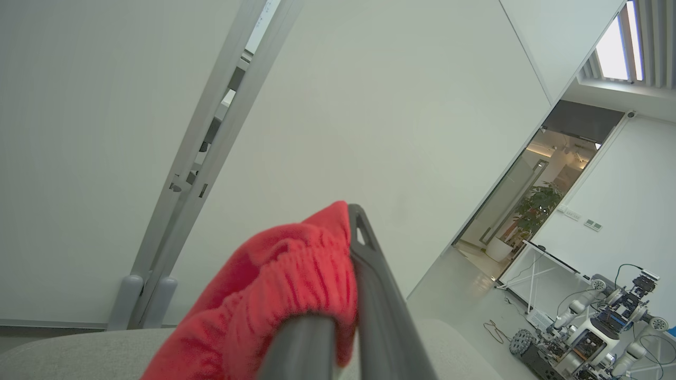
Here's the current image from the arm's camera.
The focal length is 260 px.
- pixel <118, 101> depth estimate (cm): 42.4
- farther item, pixel <252, 181> vs pixel <519, 221>: pixel <519, 221>
- depth margin pixel <461, 308> over pixel <49, 240> (cm): 179.8
- Euclidean distance pixel <494, 16> to pixel <461, 308> (cm): 230.0
- range to pixel <494, 16> (cm): 67.6
- depth of pixel <391, 82> (cm): 63.5
- measured distance pixel <252, 181> to pixel <391, 82> (cm): 41.1
